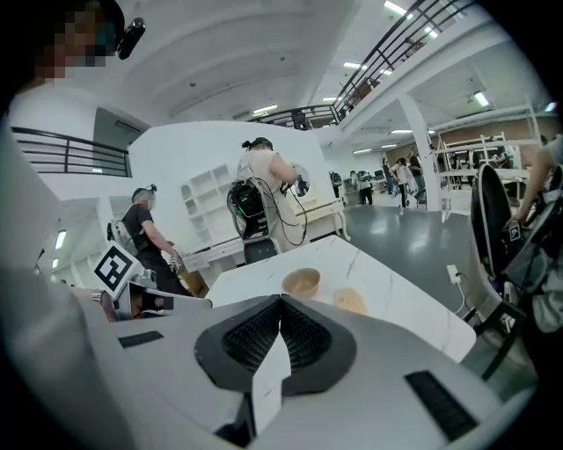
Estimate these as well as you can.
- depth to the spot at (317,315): 6.9cm
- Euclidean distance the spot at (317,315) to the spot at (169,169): 304.5cm
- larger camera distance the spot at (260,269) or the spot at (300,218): the spot at (300,218)
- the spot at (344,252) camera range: 50.7cm
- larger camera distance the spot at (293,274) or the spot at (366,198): the spot at (366,198)
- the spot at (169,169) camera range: 191.9cm
